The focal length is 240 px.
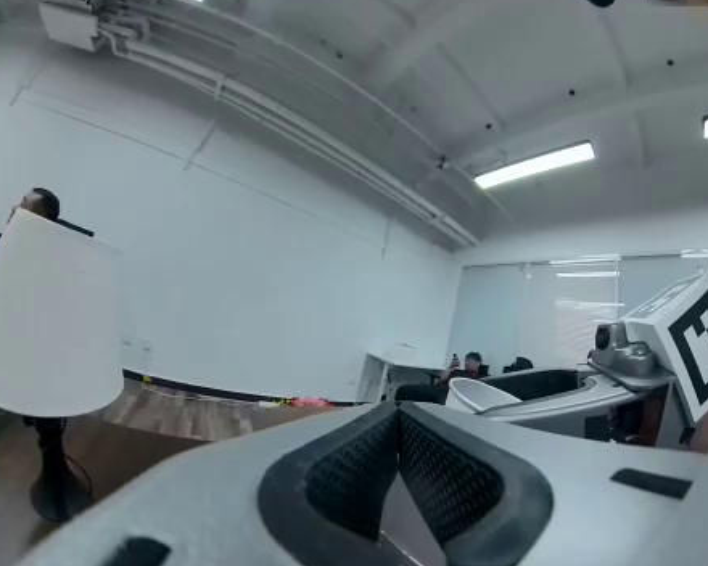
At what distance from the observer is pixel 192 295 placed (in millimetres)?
2179

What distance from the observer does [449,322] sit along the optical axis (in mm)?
3554

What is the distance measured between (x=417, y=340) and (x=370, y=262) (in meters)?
1.35

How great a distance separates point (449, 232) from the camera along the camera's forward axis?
3326 mm

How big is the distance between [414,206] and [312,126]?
1.55 meters

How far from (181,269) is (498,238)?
395.4 cm

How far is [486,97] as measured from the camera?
6.794 feet

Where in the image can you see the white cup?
(481,394)

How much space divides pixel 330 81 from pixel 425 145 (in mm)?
1440

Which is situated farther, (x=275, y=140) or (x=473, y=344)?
(x=473, y=344)

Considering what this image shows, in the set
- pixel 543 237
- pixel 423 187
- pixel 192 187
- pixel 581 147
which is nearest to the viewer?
pixel 581 147

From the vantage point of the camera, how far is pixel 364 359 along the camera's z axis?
305.7 cm

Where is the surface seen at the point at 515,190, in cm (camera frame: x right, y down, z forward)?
(243.3, -145.7, 308.3)

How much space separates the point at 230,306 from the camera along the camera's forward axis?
2354mm

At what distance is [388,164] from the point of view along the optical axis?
3.06m

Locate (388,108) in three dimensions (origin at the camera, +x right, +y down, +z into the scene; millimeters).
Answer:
(264, -1582, 1909)

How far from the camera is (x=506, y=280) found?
2915 mm

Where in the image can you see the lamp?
(42,319)

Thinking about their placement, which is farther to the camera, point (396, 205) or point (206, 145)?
point (396, 205)
